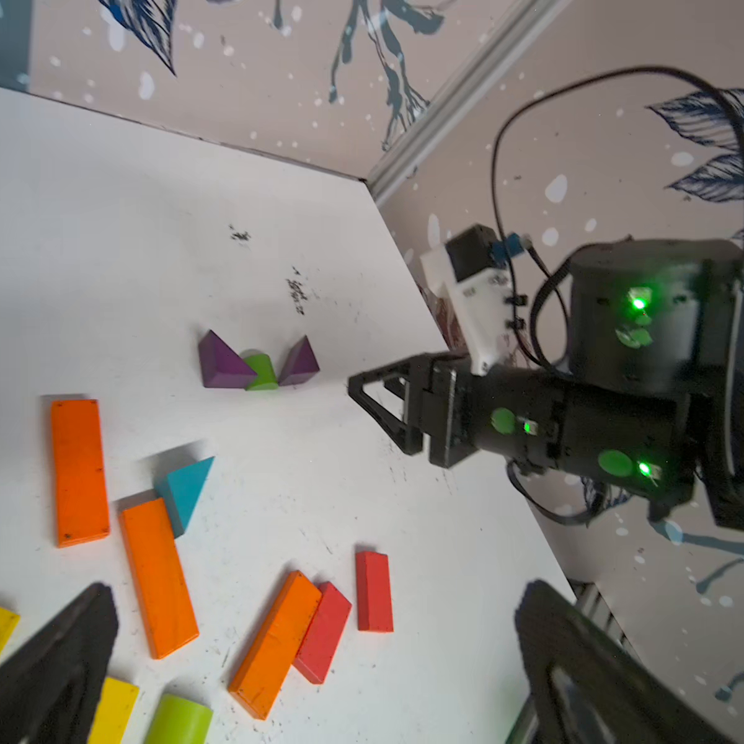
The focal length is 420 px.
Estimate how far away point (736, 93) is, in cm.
45.6
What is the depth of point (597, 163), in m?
0.56
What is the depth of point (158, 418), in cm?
33.9
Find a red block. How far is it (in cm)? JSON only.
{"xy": [323, 632], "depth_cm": 32.9}
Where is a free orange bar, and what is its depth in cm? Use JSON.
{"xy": [80, 474], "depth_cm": 27.5}
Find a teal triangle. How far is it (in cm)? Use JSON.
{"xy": [187, 489], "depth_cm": 29.8}
